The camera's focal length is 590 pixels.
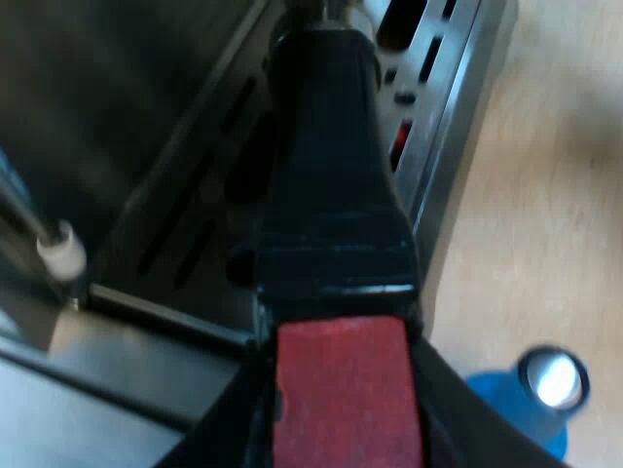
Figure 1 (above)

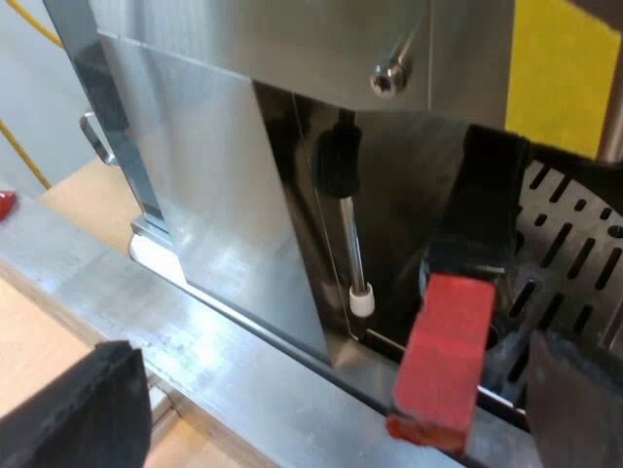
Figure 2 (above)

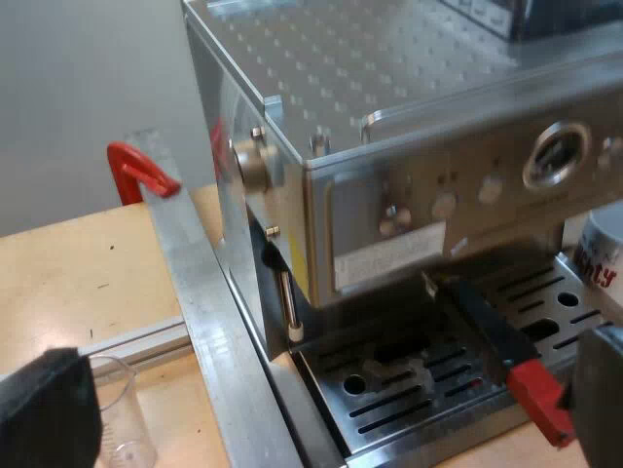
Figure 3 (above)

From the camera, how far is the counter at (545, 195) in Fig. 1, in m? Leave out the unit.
0.328

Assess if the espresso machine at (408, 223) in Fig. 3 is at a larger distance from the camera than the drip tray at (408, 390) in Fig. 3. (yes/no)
No

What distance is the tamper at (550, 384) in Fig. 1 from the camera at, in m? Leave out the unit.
0.199

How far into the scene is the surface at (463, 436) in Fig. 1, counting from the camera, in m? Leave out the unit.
0.069

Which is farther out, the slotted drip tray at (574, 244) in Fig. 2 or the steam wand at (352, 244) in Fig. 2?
slotted drip tray

